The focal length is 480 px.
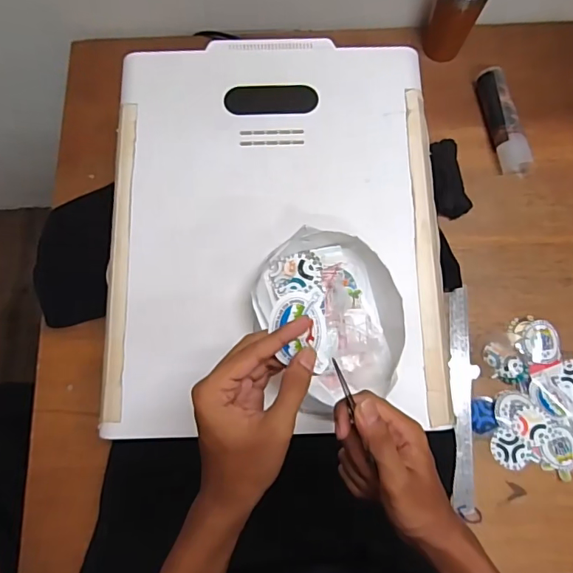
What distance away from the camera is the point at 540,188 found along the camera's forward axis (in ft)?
2.578

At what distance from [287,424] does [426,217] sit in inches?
13.92

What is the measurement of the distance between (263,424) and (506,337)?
507mm

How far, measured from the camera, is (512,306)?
733mm

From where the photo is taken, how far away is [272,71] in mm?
641

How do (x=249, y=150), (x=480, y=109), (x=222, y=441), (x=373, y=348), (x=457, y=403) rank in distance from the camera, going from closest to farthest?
(x=222, y=441)
(x=373, y=348)
(x=249, y=150)
(x=457, y=403)
(x=480, y=109)

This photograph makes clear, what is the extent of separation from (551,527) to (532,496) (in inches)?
1.86

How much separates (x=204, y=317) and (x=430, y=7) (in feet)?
2.072

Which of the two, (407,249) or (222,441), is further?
(407,249)

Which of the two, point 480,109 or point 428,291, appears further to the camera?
point 480,109

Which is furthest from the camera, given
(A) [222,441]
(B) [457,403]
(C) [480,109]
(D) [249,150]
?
(C) [480,109]

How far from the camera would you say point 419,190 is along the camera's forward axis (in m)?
0.598

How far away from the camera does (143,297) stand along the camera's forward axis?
0.574m

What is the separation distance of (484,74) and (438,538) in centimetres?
73.9

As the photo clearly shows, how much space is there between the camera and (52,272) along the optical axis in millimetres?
741

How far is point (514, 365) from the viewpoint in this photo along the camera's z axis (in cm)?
69.2

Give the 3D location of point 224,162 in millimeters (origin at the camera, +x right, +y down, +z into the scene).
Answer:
(-79, -159, 612)

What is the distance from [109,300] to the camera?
1.905 feet

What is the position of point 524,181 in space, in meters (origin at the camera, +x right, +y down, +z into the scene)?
(0.397, -0.175, 0.788)

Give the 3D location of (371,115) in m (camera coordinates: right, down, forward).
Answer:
(0.112, -0.223, 0.621)

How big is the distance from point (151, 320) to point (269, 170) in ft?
0.778

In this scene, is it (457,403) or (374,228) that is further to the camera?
(457,403)

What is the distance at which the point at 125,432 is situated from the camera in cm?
54.1
